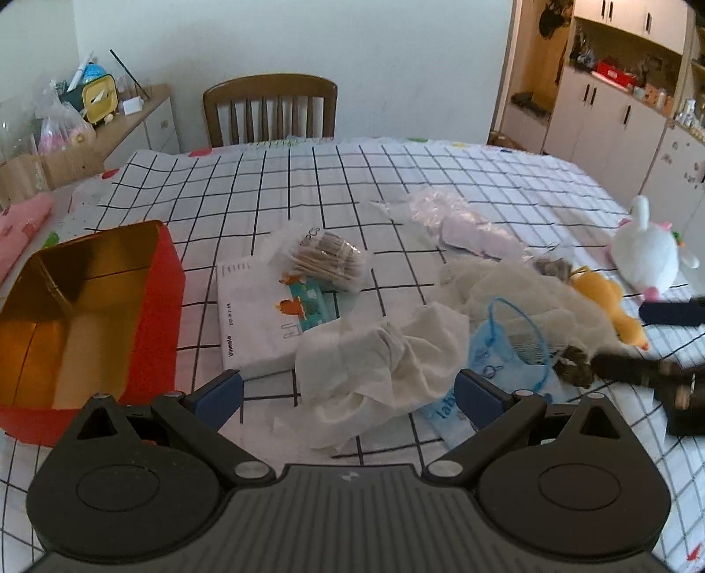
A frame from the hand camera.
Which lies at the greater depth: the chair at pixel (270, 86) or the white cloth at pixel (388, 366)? The chair.
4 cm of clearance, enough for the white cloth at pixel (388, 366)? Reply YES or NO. NO.
